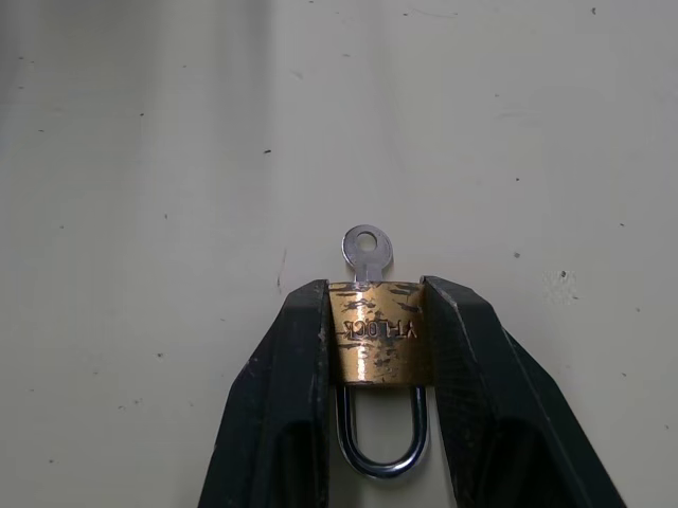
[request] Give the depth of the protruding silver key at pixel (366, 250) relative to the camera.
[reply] 0.112m
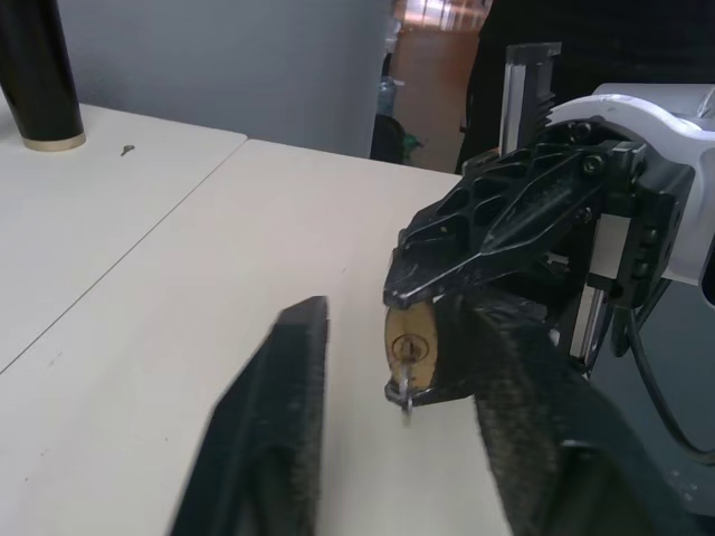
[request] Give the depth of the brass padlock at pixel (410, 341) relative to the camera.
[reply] 0.094m
